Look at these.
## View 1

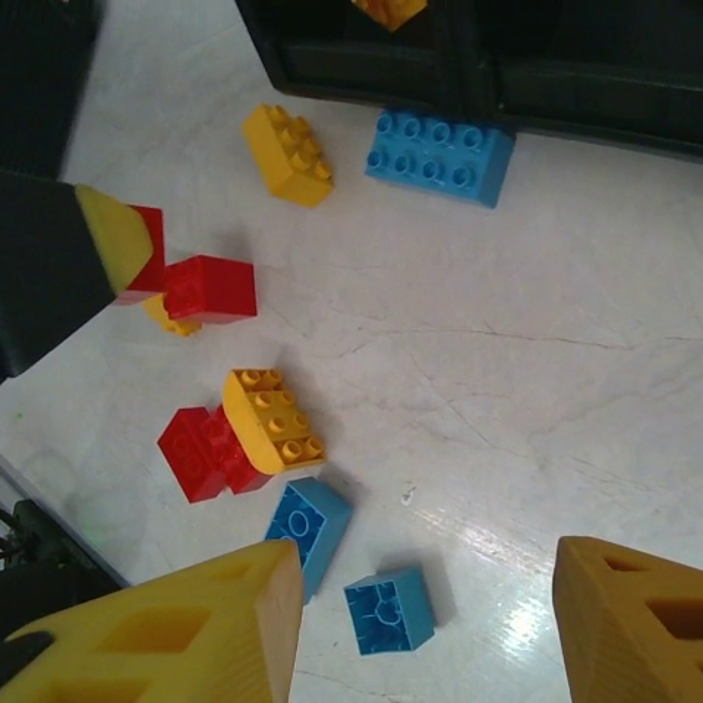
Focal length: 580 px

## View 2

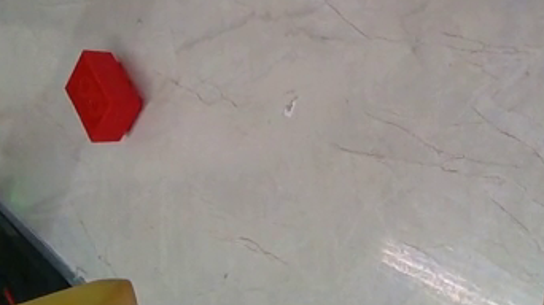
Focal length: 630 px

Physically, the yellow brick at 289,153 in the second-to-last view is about 5.7 cm in length.
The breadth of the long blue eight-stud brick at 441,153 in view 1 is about 3.0 cm.
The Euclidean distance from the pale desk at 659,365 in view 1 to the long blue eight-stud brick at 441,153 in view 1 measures 12.9 cm.
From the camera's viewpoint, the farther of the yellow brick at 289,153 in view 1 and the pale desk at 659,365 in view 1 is the yellow brick.
